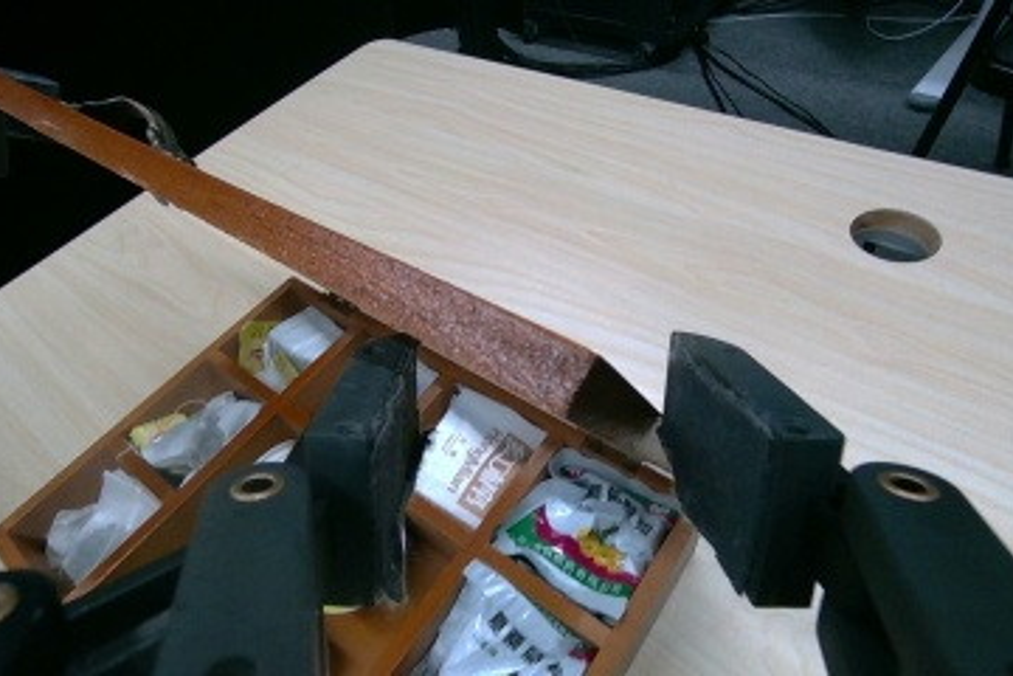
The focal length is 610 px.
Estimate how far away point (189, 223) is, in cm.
50.4
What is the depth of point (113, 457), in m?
0.306
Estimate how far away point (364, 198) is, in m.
0.485
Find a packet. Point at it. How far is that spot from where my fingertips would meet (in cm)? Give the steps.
Where the fingertips would meet: pixel (536, 373), depth ≈ 11.2 cm
Packet: pixel (586, 528), depth ≈ 24.2 cm
Ahead = object depth - fingertip depth = 24.2 - 11.2 = 13.0 cm
Right of the fingertips ≈ 3.0 cm
Down from the fingertips ≈ 6.9 cm
Total distance = sqrt(ahead^2 + right^2 + down^2) = sqrt(13.0^2 + 3.0^2 + 6.9^2) = 15.0 cm
